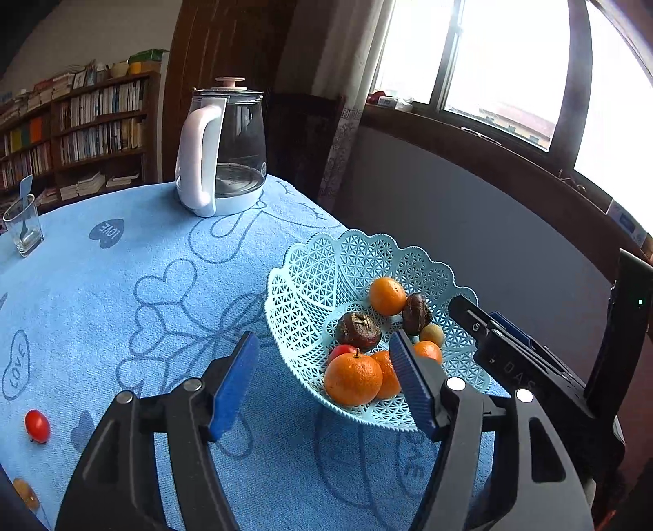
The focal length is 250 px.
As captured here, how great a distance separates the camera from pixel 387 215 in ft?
3.157

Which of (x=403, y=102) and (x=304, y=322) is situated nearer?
(x=304, y=322)

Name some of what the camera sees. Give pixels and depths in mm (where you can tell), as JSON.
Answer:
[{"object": "small tan fruit", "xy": [432, 334], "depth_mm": 222}, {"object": "red fruit", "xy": [342, 350]}, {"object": "drinking glass", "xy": [23, 229]}, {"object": "white handle", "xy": [193, 157], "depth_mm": 241}, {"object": "red cherry tomato", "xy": [37, 426]}, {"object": "light blue lattice fruit basket", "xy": [310, 282], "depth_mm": 253}]

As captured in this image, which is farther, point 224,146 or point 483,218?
point 483,218

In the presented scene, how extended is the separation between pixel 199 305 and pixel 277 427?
0.445ft

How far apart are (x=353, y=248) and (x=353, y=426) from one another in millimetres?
187

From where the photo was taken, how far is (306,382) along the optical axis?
145 millimetres

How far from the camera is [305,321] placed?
0.749ft

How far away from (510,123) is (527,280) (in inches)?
21.43

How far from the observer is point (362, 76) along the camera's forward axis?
84.7 centimetres

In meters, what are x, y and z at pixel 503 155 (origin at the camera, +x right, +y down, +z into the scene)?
(0.485, -0.308, 0.497)

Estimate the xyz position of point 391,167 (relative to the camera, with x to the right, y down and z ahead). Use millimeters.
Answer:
(265, -399, 903)

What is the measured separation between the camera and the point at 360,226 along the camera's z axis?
112.6 centimetres

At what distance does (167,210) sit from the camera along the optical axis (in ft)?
1.096

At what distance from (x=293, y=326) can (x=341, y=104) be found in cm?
105.6

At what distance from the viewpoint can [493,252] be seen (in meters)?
0.584

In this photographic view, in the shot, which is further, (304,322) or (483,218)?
(483,218)

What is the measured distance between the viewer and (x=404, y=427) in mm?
123
